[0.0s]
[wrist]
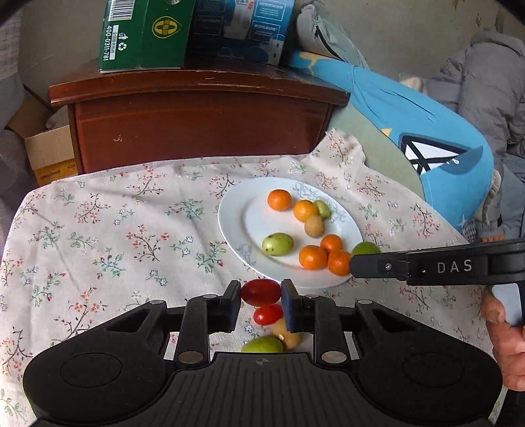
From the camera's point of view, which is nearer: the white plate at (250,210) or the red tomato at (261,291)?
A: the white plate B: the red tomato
B: the red tomato
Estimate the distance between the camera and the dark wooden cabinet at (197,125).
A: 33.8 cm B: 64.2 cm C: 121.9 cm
A: 33.8 cm
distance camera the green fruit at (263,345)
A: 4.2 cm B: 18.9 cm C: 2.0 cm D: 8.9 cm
B: 18.9 cm
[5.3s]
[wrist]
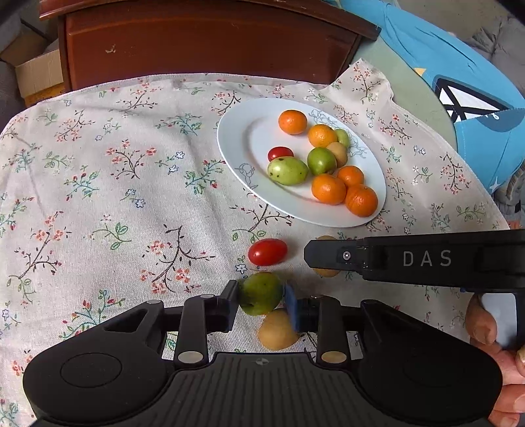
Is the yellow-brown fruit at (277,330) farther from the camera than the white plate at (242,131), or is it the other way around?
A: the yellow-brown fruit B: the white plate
B: the white plate
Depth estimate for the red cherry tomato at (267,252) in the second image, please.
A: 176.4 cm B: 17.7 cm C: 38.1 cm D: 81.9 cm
B: 17.7 cm
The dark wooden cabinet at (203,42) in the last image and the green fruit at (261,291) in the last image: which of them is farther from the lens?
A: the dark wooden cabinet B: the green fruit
A: the dark wooden cabinet
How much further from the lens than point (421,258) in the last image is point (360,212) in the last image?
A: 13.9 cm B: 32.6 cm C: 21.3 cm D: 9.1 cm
A: 13.9 cm
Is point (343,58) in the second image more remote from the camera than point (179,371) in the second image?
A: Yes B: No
A: Yes
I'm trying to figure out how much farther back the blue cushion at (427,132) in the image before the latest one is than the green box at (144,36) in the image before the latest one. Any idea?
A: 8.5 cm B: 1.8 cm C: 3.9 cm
A: 8.5 cm
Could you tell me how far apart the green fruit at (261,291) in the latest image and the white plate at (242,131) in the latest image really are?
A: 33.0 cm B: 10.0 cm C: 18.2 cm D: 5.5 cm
C: 18.2 cm
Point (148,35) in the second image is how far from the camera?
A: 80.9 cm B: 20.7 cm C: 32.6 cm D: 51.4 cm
B: 20.7 cm
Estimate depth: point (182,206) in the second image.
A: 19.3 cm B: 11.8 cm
A: 19.3 cm
